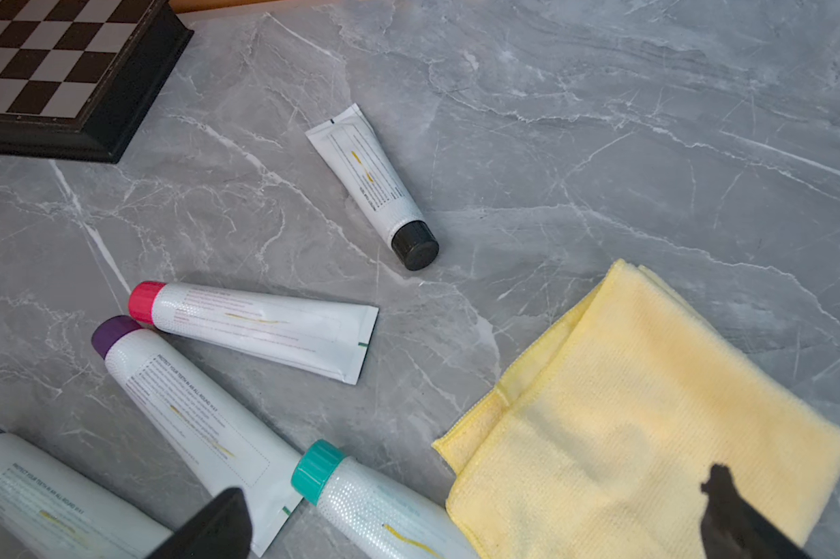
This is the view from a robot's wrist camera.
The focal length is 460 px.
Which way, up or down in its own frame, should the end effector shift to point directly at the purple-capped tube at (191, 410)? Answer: It's down in the gripper's frame.
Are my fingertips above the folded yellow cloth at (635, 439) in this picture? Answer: No.
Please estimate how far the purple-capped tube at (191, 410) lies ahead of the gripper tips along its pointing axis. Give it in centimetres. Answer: Around 14.5 centimetres forward.
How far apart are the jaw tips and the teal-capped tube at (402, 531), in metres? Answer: roughly 0.168 metres
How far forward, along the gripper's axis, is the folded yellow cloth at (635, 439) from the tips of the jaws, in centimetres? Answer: 12.1 centimetres or so.
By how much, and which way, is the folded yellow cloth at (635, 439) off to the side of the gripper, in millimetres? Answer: I'd say 87 millimetres to the right.
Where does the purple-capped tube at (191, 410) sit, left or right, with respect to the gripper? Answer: Left, that's it.
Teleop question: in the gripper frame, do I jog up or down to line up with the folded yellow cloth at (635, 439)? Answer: Shift down.
